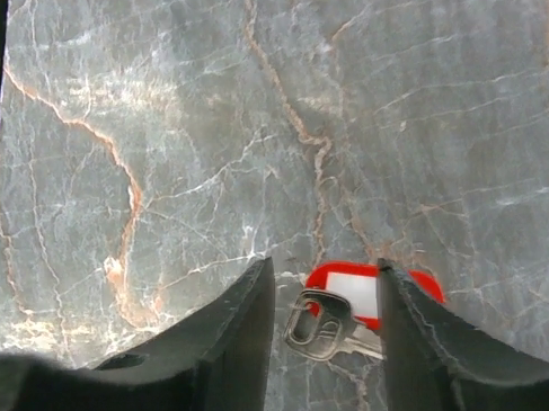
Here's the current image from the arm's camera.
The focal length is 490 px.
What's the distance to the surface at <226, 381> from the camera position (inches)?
3.2
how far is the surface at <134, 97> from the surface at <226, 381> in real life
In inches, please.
4.8
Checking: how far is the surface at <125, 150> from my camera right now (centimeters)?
17.4
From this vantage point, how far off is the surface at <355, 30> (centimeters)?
17.2
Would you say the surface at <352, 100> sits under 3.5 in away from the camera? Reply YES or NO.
NO.
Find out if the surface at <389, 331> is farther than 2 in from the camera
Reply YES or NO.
YES.
